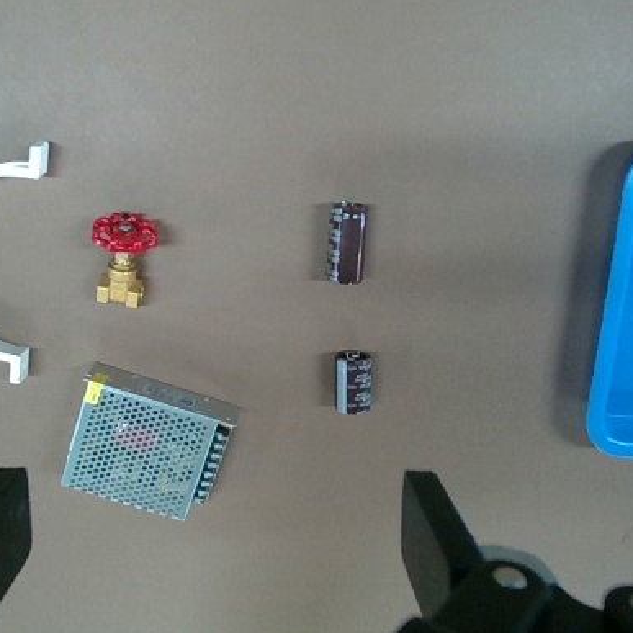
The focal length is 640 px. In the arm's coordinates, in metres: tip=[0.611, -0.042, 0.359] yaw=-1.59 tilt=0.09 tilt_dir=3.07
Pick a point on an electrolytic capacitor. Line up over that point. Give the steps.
Electrolytic capacitor: pixel (345, 242)
Spot straight below the gripper: (245, 261)
Error right in the picture ≈ 0.079 m
Error up in the picture ≈ 0.019 m
Picture right, in the arm's axes = (cos(yaw), sin(yaw)) = (cos(-1.59), sin(-1.59)) = (-0.019, -1.000)
Picture up, in the arm's axes = (-sin(yaw), cos(yaw)) = (1.000, -0.019)
Move = error right × picture right + error up × picture up = 0.079 × (-0.019, -1.000) + 0.019 × (1.000, -0.019) = (0.017, -0.079) m
Goal = tip + move = (0.611, -0.042) + (0.017, -0.079) = (0.628, -0.121) m
Distance to move = √(0.017² + (-0.079)²) = 0.081 m
Lined up to begin with (within 0.02 m)? 0.081 ≥ 0.02, so no
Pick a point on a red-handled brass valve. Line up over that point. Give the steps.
Red-handled brass valve: pixel (125, 234)
Spot straight below the gripper: (245, 261)
Error right in the picture ≈ -0.091 m
Error up in the picture ≈ 0.029 m
Picture right, in the arm's axes = (cos(yaw), sin(yaw)) = (cos(-1.59), sin(-1.59)) = (-0.019, -1.000)
Picture up, in the arm's axes = (-sin(yaw), cos(yaw)) = (1.000, -0.019)
Move = error right × picture right + error up × picture up = -0.091 × (-0.019, -1.000) + 0.029 × (1.000, -0.019) = (0.031, 0.090) m
Goal = tip + move = (0.611, -0.042) + (0.031, 0.090) = (0.642, 0.048) m
Distance to move = √(0.031² + 0.090²) = 0.095 m
Lined up to begin with (within 0.02 m)? 0.095 ≥ 0.02, so no
